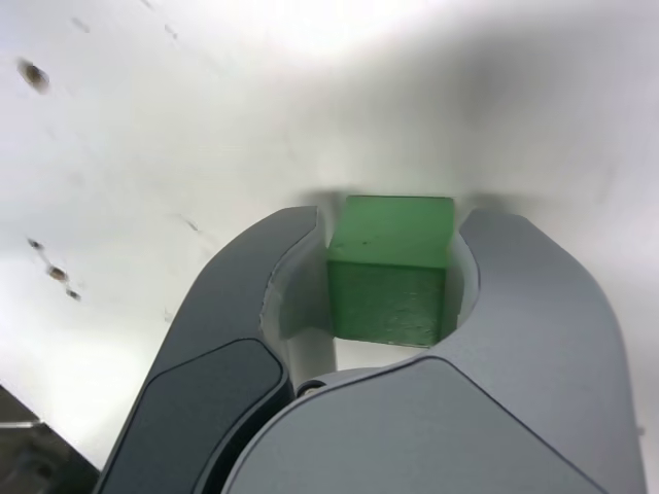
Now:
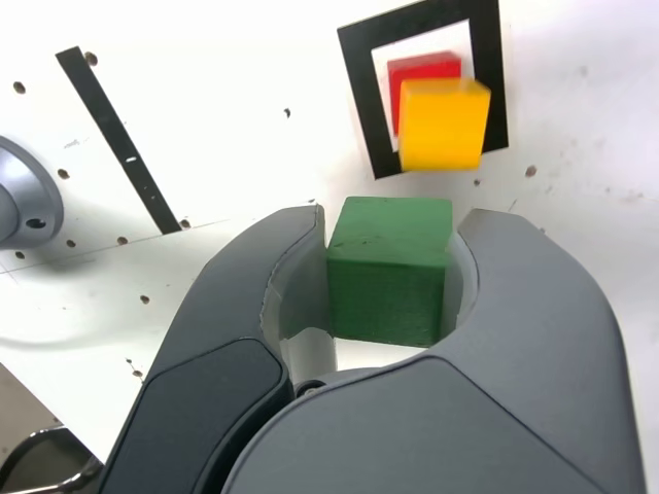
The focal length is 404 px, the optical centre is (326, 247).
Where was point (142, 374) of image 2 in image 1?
[66, 275]
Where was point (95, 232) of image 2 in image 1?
out of view
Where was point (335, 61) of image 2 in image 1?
out of view
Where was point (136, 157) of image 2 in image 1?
out of view
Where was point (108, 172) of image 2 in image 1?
out of view
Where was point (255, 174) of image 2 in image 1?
out of view
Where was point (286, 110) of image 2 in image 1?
out of view
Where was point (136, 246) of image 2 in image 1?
out of view
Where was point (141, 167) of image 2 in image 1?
out of view
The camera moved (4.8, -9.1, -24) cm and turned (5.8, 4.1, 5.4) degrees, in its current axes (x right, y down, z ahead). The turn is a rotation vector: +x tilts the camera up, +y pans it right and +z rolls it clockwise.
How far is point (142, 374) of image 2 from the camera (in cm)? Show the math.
In image 1: (66, 275)
Lens distortion: small
Without the rotation = (66, 275) rotated by (-5.8, -4.1, -5.4) degrees = (25, 347)
Disparity in x = 25 - 142 = -117 px
Pixels from centre = 25 - 326 = -301 px
Depth = (focal length * move right - pixels from centre * move ahead) / disparity = (404 * 4.8 - (-301) * (-24)) / (-117) = (1939.2 - 7224) / (-117) = -5284.8 / (-117) = 45.2 cm
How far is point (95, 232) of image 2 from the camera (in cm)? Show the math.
In image 1: out of view, so can't triangulate
Depth by eye: about 35.3 cm
